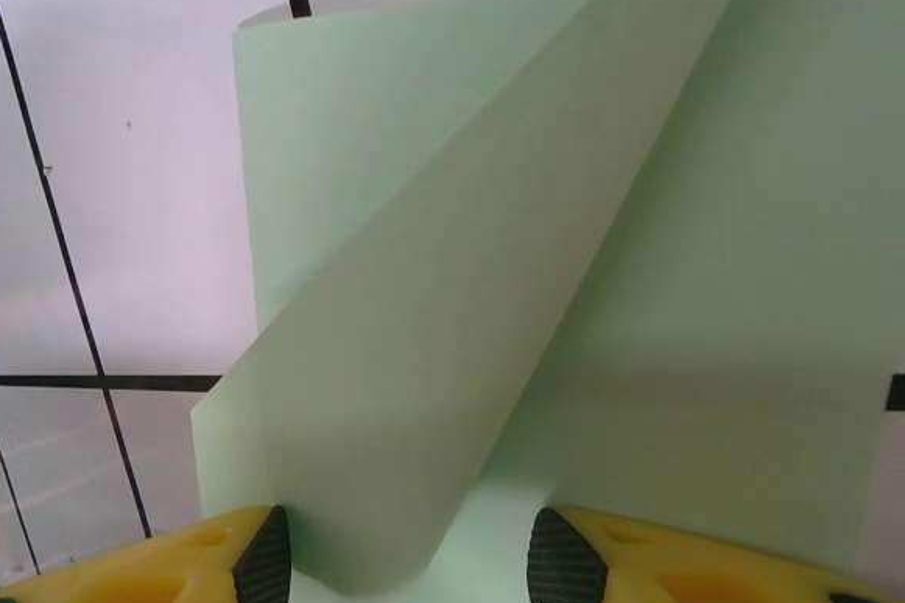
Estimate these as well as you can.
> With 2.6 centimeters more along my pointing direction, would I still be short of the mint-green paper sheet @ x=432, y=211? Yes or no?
No
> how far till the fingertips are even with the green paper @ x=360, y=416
Approx. 12 millimeters.
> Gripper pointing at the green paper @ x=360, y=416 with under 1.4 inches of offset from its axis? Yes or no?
Yes
